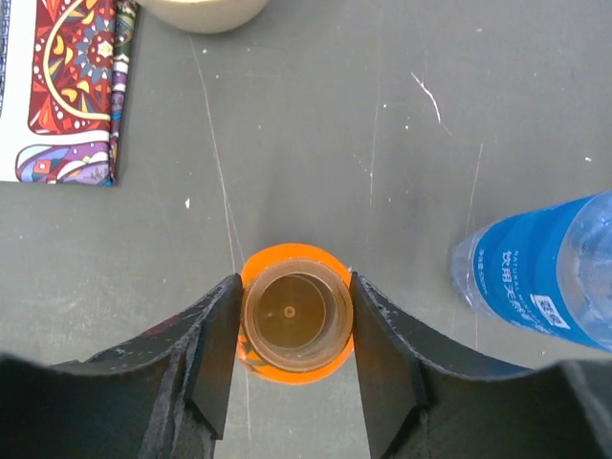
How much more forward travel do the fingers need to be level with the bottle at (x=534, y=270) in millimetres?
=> 6
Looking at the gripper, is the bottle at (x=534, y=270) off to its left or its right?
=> right
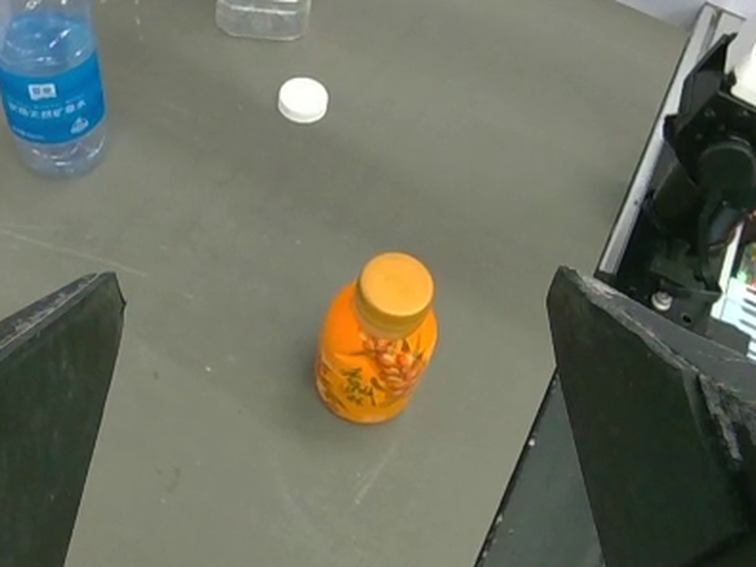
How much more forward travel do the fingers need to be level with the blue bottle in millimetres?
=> 274
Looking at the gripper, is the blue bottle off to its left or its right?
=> left
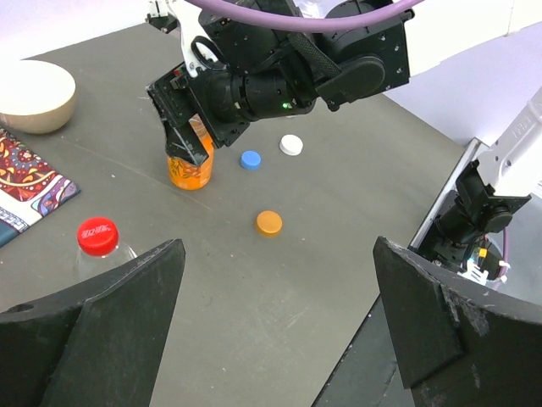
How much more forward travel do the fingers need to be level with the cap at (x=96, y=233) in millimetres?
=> 69
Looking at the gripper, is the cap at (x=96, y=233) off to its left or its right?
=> left
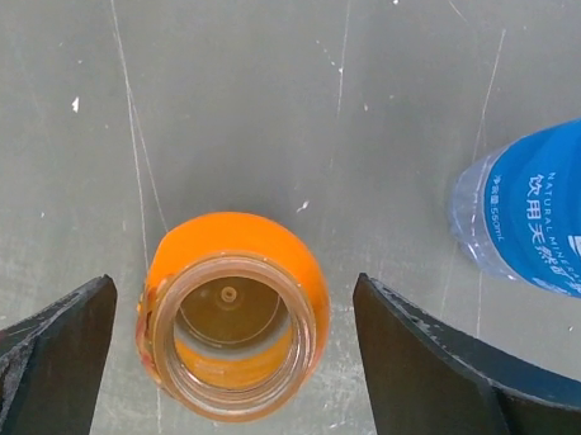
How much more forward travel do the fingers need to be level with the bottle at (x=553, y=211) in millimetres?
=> 16
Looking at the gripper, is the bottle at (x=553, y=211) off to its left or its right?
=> right
